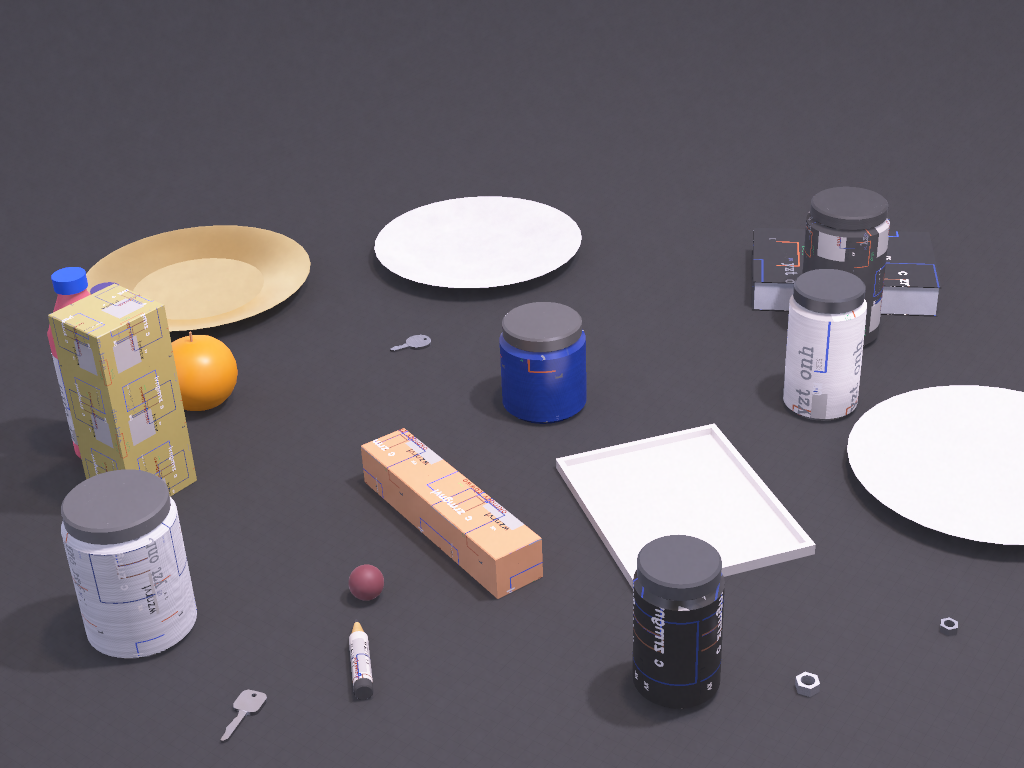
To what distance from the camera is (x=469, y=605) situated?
3.919 ft

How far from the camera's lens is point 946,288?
1619 millimetres

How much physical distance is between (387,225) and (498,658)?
0.76 metres

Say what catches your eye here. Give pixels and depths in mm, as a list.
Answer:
- key [414,343]: 1555 mm
- ball [366,582]: 1187 mm

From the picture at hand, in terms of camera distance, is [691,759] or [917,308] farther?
[917,308]

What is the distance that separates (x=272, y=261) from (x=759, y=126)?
0.73 meters

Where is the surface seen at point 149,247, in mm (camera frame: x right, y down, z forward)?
(-432, -163, 1751)

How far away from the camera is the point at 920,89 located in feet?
7.00

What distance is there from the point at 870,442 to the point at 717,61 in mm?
1076

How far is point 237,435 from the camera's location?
1.42 meters

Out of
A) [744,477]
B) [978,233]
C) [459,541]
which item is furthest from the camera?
[978,233]

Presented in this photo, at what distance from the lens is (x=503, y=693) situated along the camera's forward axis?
110.6cm

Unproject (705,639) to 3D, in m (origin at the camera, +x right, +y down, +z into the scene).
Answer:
(0.138, 0.182, 1.049)

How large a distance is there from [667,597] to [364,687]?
243 mm

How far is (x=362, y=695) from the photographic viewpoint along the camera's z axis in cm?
110.3

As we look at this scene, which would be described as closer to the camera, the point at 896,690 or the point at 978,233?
the point at 896,690

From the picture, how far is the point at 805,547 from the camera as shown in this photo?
48.25 inches

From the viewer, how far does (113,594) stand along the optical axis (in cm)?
111.4
